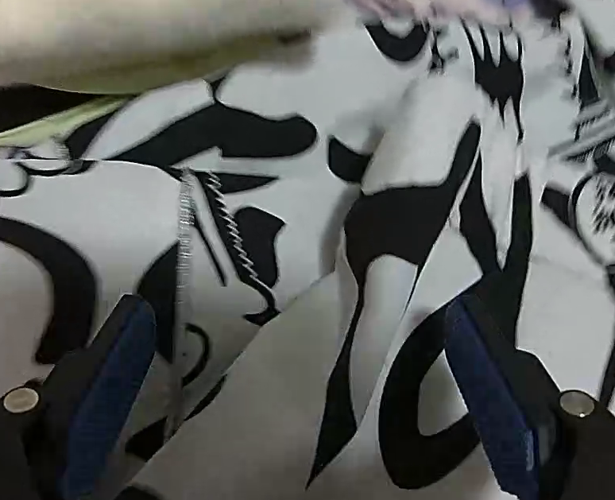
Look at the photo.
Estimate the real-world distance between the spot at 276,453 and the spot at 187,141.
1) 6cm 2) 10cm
2) 10cm
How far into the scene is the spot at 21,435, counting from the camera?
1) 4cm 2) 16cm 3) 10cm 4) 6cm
4) 6cm
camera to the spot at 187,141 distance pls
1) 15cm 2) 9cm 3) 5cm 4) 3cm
1) 15cm
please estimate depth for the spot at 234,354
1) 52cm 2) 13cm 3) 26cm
2) 13cm
